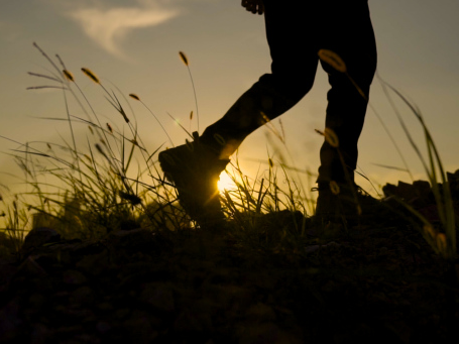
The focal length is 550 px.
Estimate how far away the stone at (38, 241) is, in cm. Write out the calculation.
Endpoints: (21, 250), (60, 234)
Physical size ≈ 16.6 cm
Apparent size = √((60 − 21)² + (250 − 234)²) = 42 px
Distance from the camera = focal length × physical size / apparent size = 550 × 16.6 / 42 = 217.4 cm
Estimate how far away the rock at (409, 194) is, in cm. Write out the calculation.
Endpoints: (384, 195), (432, 193)
Physical size ≈ 33.1 cm
Apparent size = √((432 − 384)² + (195 − 193)²) = 48 px
Distance from the camera = focal length × physical size / apparent size = 550 × 33.1 / 48 = 379.3 cm
